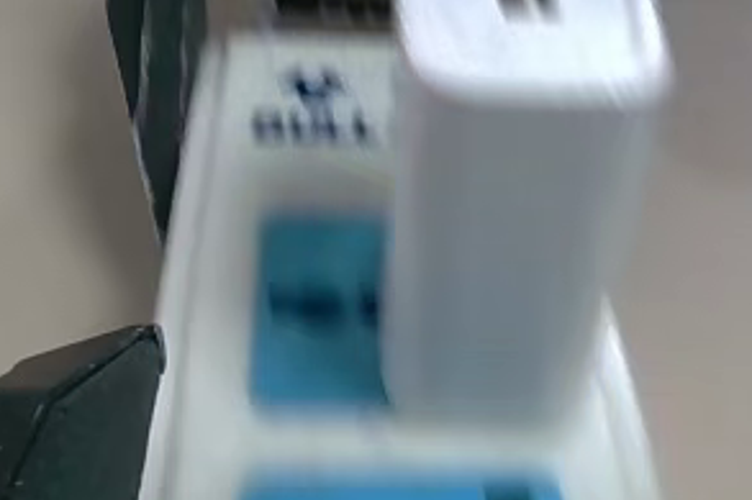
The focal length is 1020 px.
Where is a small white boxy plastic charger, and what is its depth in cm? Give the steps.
Position in the image: (529, 32)
Edges: (395, 145), (651, 154)
Apparent size = √((651 − 395)² + (154 − 145)²) = 256 px
True size ≈ 2.2 cm
Depth = focal length × true size ÷ apparent size = 1020 × 2.2 ÷ 256 = 8.8 cm
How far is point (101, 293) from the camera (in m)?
0.170
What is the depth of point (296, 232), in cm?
13.2
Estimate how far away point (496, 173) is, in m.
0.088
